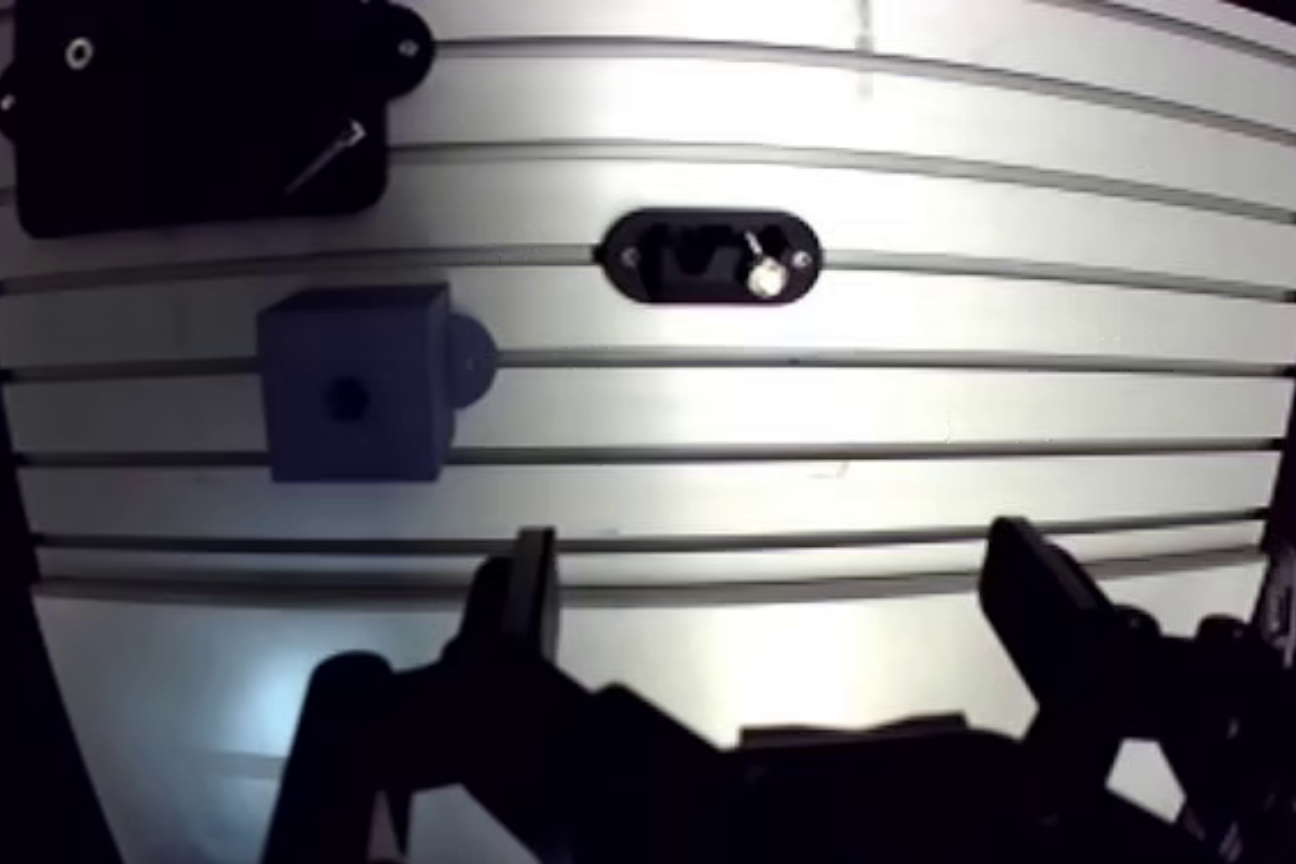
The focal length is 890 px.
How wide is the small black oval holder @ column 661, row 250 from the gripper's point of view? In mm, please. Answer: 45 mm.
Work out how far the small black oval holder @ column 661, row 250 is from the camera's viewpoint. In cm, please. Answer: 40.3 cm.
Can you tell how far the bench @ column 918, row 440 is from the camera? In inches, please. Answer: 18.0 in.
